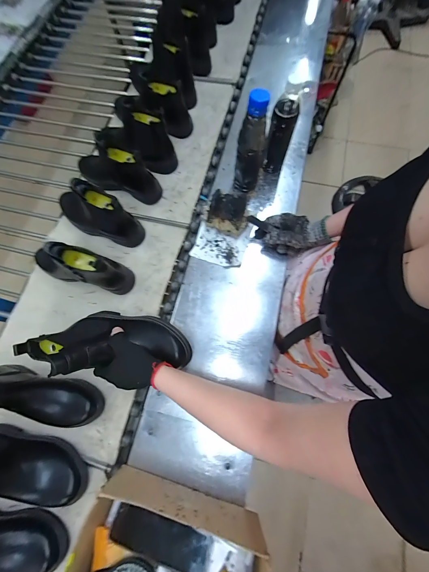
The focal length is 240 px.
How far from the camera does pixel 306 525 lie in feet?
3.39

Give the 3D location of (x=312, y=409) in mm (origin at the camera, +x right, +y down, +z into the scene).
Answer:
(103, 130, 250)

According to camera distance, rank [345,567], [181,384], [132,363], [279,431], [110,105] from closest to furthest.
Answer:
[279,431] < [181,384] < [132,363] < [110,105] < [345,567]

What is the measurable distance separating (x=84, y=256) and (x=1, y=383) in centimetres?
26.7

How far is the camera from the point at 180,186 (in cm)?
67.6

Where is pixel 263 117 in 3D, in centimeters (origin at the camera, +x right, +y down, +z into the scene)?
(9.7, -33.0, 46.4)

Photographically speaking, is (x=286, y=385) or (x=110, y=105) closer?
(x=286, y=385)

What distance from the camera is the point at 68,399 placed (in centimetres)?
47.3

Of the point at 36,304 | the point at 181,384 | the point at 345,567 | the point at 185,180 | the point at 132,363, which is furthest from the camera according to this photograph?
the point at 345,567

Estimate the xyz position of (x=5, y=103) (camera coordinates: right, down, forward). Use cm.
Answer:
(-70.8, -61.6, 80.0)

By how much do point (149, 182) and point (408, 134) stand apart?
1835 millimetres

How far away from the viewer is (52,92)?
32.17 inches

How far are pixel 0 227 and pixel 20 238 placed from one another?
0.191 ft

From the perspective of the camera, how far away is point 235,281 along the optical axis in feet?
1.86

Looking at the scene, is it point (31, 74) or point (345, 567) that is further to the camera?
point (345, 567)

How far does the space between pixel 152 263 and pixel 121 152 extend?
0.26 meters

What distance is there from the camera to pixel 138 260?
608 mm

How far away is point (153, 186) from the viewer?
2.045 feet

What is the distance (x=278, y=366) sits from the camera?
0.51 m

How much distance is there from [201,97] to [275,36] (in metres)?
0.43

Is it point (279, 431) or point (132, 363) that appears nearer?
point (279, 431)

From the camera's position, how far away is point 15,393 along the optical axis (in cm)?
42.5

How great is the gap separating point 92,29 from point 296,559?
7.367 feet
